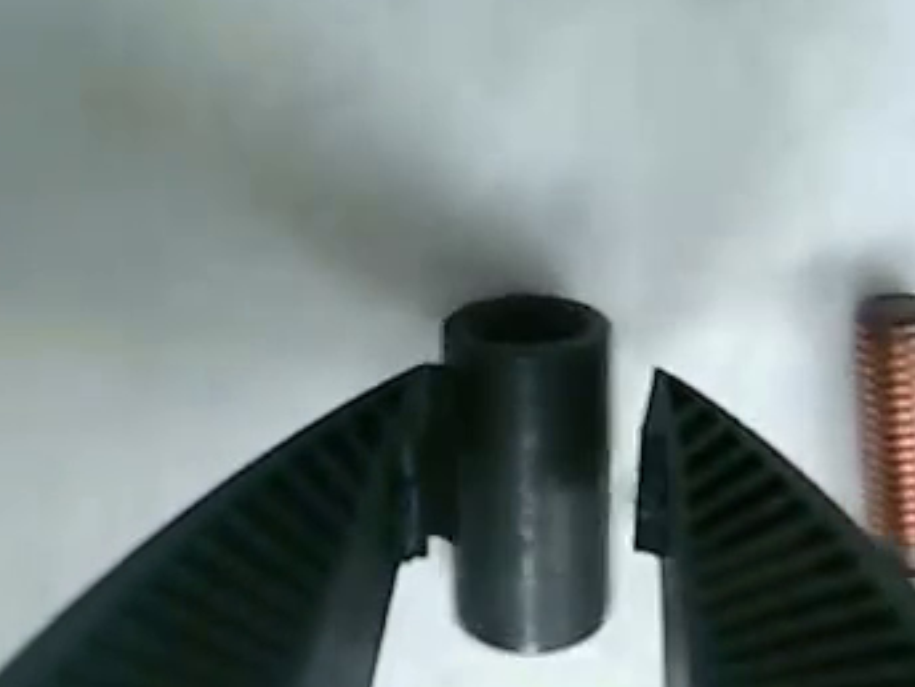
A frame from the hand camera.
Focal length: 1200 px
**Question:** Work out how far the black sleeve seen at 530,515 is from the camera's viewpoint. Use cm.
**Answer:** I'd estimate 12.5cm.

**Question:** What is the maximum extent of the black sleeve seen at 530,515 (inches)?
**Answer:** Estimated 1.6in.

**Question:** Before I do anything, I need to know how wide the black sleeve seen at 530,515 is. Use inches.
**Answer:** Somewhere near 0.6in.

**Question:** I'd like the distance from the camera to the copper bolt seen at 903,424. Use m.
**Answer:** Maybe 0.136m.

